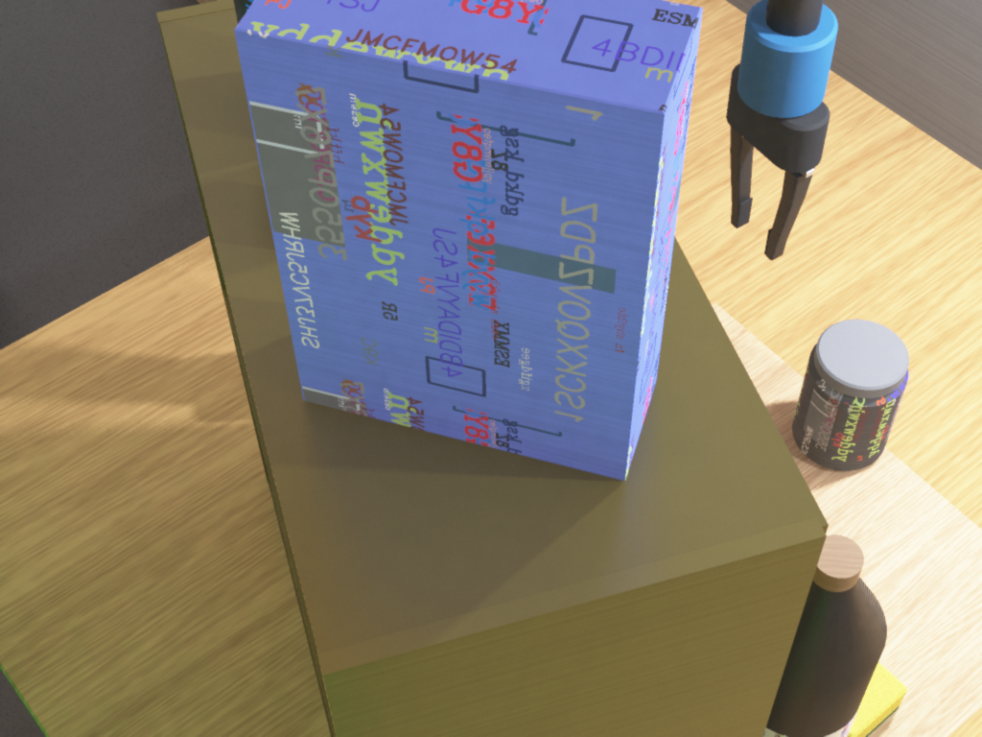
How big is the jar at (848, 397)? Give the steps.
Physical size ≈ 13.4 cm
Endpoints: (826, 466), (874, 322)
Size in pixels = √((874 − 826)² + (466 − 322)²) = 152 px
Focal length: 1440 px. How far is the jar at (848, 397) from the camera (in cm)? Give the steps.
Distance = focal length × physical size / size in pixels = 1440 × 13.4 / 152 = 126.9 cm
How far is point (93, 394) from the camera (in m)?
1.324
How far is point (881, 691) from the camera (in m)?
1.093
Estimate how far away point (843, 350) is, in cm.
119.2
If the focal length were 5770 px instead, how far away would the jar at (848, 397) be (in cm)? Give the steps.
Distance = focal length × physical size / size in pixels = 5770 × 13.4 / 152 = 508.7 cm
